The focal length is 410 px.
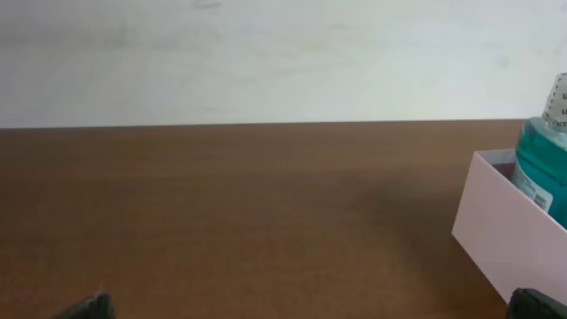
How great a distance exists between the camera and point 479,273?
34.0 cm

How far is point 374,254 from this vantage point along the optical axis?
1.188 feet

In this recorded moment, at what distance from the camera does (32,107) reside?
59.4 centimetres

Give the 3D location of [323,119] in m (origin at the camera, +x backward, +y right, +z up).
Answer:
(-0.642, 0.064, 0.062)

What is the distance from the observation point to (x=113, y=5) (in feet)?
1.786

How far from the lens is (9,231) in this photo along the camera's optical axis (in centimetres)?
39.4

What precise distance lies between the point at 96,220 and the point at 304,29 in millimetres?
364

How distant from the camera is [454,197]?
1.458 ft

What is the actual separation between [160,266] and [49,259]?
0.096 m

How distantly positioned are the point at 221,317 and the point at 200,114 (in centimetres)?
37.4

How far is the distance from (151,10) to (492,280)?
1.667ft

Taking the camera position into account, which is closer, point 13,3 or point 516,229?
point 516,229

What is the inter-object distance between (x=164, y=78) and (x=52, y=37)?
0.472ft

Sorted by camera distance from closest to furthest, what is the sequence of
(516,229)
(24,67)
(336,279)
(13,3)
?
(516,229), (336,279), (13,3), (24,67)

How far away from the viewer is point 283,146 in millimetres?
556

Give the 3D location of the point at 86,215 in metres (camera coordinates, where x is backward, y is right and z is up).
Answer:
(-0.415, -0.193, -0.055)

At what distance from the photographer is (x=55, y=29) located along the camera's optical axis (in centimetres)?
55.2

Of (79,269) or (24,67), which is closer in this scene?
(79,269)

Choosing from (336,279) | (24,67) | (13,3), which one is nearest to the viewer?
(336,279)

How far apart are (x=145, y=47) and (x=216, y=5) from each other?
11.2 cm

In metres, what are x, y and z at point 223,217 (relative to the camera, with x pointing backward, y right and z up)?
(-0.412, -0.059, -0.058)

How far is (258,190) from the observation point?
458 millimetres

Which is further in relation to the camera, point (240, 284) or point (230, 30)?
point (230, 30)
